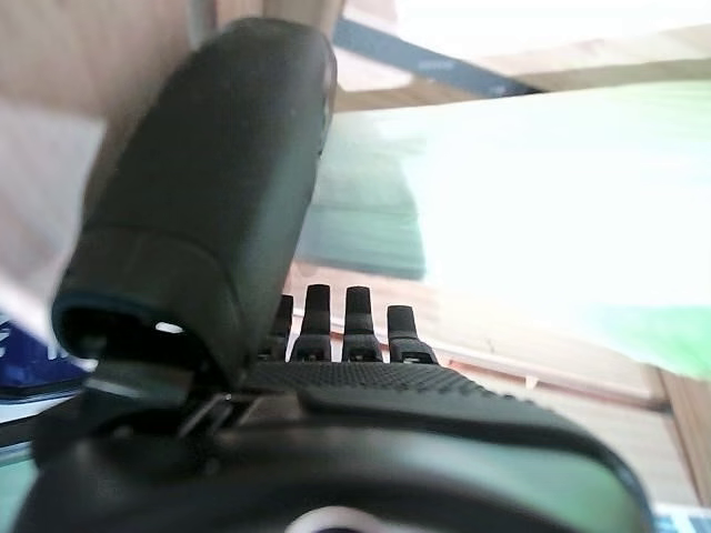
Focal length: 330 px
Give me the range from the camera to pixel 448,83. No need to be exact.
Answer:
14cm
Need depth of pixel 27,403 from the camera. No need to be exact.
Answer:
49cm
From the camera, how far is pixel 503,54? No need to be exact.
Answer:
14cm
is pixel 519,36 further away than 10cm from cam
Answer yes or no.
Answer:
Yes
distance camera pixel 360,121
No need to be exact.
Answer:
14cm
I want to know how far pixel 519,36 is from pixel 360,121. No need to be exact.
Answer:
7cm
